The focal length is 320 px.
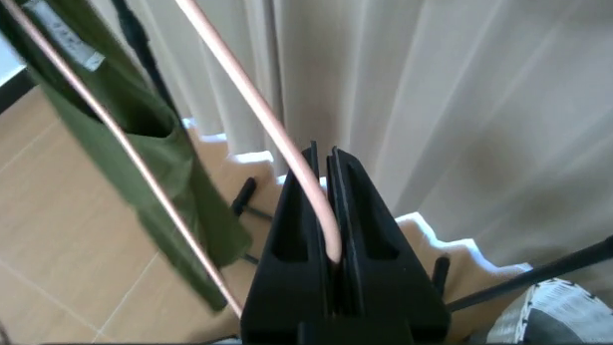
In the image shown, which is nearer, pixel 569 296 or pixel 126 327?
pixel 569 296

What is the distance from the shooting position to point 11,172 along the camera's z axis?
1206 millimetres

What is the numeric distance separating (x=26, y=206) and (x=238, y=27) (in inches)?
42.39

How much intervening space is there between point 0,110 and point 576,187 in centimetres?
198.4

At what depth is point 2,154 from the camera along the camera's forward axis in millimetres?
1242

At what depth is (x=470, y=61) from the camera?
0.56 metres

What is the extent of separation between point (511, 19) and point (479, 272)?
83.6 cm

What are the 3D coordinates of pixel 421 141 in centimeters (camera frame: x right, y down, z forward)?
(27.8, -7.5, 79.1)

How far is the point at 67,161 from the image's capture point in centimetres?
122.6

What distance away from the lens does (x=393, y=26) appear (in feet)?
1.79

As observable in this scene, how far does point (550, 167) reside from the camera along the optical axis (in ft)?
2.24

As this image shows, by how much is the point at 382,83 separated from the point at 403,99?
0.198 feet

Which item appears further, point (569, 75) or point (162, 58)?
point (162, 58)

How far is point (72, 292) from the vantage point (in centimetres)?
101.1

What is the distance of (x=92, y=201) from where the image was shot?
1151 millimetres

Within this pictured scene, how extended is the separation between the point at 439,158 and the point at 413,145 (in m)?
0.07

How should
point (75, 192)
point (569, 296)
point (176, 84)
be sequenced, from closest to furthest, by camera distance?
point (569, 296), point (176, 84), point (75, 192)

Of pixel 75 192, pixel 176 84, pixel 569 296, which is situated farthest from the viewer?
pixel 75 192

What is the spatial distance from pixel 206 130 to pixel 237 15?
0.56 metres

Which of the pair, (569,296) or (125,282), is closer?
(569,296)

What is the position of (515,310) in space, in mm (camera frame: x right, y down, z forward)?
(434, 286, 677)

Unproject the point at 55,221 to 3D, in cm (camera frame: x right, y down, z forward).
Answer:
(-87.6, 17.3, 111.8)

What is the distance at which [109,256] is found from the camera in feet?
3.49
